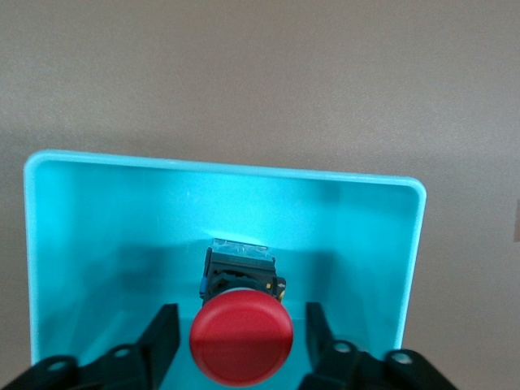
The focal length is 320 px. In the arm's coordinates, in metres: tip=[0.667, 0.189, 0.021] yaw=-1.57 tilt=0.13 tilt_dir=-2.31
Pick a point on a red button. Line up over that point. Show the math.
Red button: at (241, 341)
Where the gripper would land: (242, 317)
Error right in the picture ≈ -0.001 m
Error up in the picture ≈ 0.020 m (measured in the arm's xy plane; from this camera angle, the point appears below the landing spot)
Picture right, in the arm's axes = (cos(yaw), sin(yaw)) = (cos(-1.57), sin(-1.57)) = (0.001, -1.000)
Picture up, in the arm's axes = (-sin(yaw), cos(yaw)) = (1.000, 0.001)
Move = error right × picture right + error up × picture up = -0.001 × (0.001, -1.000) + 0.020 × (1.000, 0.001) = (0.020, 0.001) m
Goal = tip + move = (0.667, 0.189) + (0.020, 0.001) = (0.687, 0.190) m
Distance to move = √(0.020² + 0.001²) = 0.02002 m
Lined up before moving (within 0.02 m)? 0.02002 ≥ 0.02, so no
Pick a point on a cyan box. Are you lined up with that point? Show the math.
Cyan box: at (97, 236)
Where the gripper would land: (242, 317)
Error right in the picture ≈ -0.068 m
Error up in the picture ≈ 0.047 m
Picture right, in the arm's axes = (cos(yaw), sin(yaw)) = (cos(-1.57), sin(-1.57)) = (0.001, -1.000)
Picture up, in the arm's axes = (-sin(yaw), cos(yaw)) = (1.000, 0.001)
Move = error right × picture right + error up × picture up = -0.068 × (0.001, -1.000) + 0.047 × (1.000, 0.001) = (0.047, 0.068) m
Goal = tip + move = (0.667, 0.189) + (0.047, 0.068) = (0.714, 0.257) m
Distance to move = √(0.047² + 0.068²) = 0.083 m
Lined up (within 0.02 m)? 0.083 ≥ 0.02, so no
